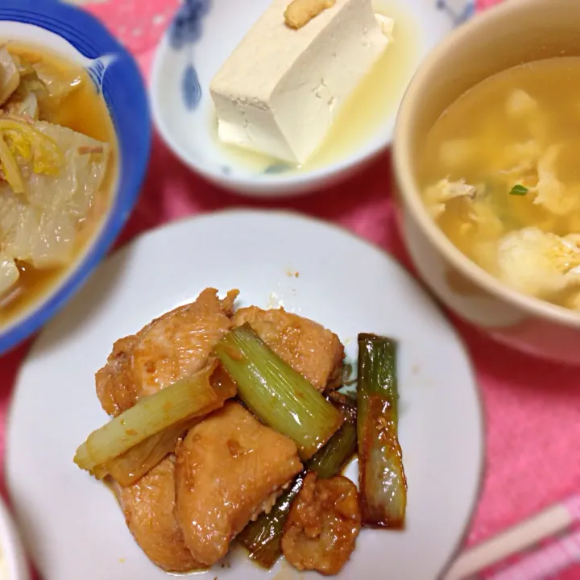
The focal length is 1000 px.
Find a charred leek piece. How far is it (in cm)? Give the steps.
Pixel: (379, 434)
Edge pixels: (373, 334), (383, 526)
Apparent span = √((383 − 373)² + (526 − 334)²) = 192 px
Physical span ≈ 6.6 cm
Depth = focal length × physical span / apparent span = 1000 × 6.6 / 192 = 34.4 cm
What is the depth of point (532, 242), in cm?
30.9
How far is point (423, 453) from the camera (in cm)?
34.2
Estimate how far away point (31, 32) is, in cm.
42.2
